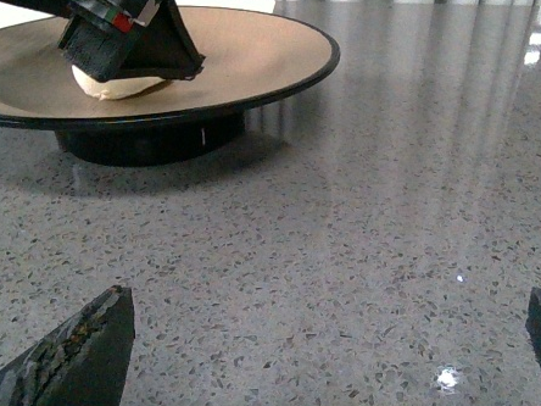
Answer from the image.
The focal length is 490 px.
How far away from the fingertips is the tan plate seen at column 4, row 77?
[A] 10.2 inches [B] 2.2 inches [C] 4.7 inches
Answer: A
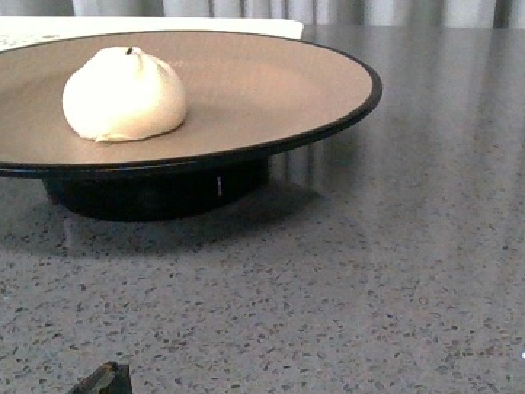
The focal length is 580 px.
How far away from the fingertips is the tan plate seen at column 268, row 95?
[A] 5.2 inches [B] 19.5 inches [C] 10.1 inches [D] 37.7 inches
Answer: C
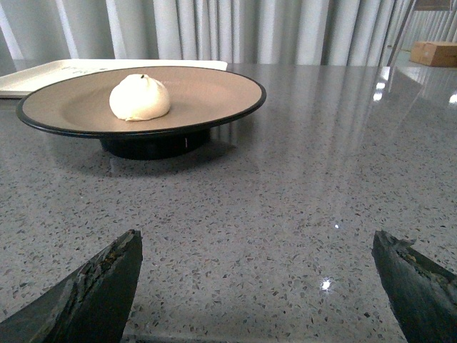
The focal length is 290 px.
How far away from the fingertips is the tan plate seen at column 210, row 98?
[A] 21.6 inches [B] 6.9 inches [C] 10.1 inches [D] 14.7 inches
Answer: C
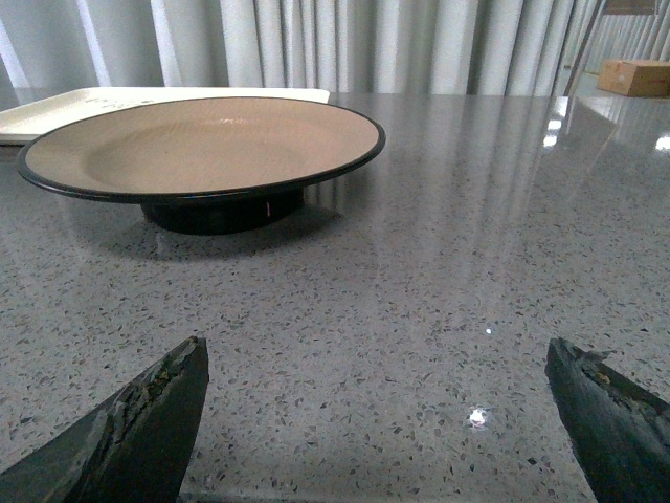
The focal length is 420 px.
How far away from the fingertips is the tan plate seen at column 213, row 147?
[A] 17.1 inches [B] 11.2 inches
Answer: B
